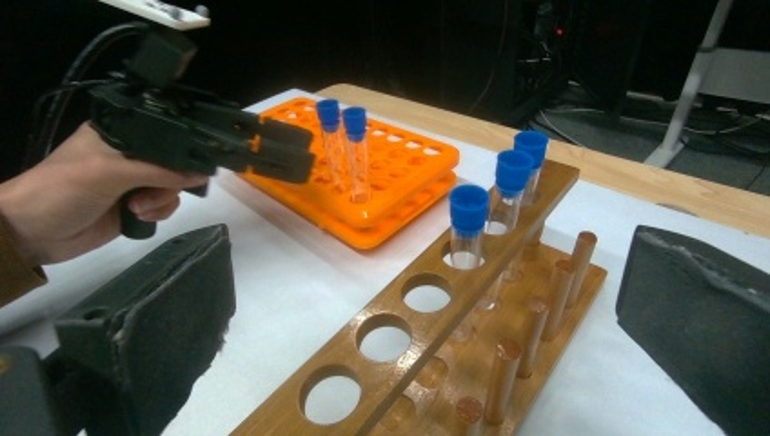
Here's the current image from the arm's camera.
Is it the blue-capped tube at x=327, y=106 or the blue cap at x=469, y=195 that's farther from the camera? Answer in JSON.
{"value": "blue-capped tube"}
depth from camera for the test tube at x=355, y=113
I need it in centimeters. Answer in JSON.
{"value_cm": 26.1}
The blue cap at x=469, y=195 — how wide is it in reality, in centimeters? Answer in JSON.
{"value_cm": 1.4}
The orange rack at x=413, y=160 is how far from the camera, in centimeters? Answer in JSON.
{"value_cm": 34.6}
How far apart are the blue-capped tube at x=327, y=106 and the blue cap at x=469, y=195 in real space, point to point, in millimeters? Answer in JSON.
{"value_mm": 150}
